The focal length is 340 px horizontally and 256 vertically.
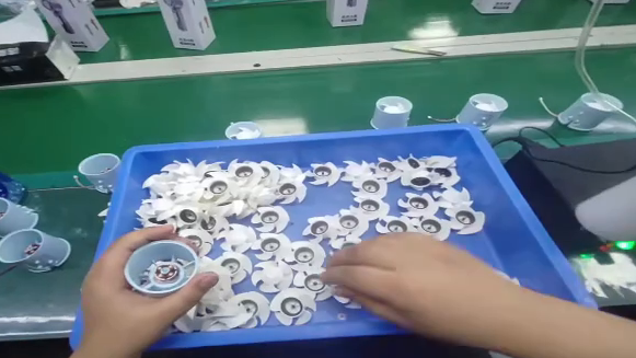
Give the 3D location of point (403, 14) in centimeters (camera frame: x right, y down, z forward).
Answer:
(28.5, -74.2, 121.6)

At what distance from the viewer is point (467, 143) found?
17.74 inches

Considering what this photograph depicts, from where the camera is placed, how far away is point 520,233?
0.38 m

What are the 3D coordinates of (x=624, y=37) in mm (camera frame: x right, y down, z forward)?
(626, -385, 781)

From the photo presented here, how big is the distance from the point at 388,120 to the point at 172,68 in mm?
458

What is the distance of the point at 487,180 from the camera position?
424mm

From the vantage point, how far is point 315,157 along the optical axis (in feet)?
1.59

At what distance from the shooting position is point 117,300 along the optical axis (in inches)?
8.97

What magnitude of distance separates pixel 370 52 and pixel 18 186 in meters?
0.70

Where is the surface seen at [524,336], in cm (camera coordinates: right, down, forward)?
(11.6, 11.8, 20.6)

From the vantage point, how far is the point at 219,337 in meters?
0.31

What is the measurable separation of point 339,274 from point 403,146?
0.30 metres

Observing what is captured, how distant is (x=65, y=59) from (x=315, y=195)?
26.10 inches

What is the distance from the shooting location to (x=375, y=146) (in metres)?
0.49

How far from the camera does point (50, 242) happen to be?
38.6 cm

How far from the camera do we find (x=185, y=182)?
42.2cm

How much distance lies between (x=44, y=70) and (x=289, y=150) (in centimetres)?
57.7
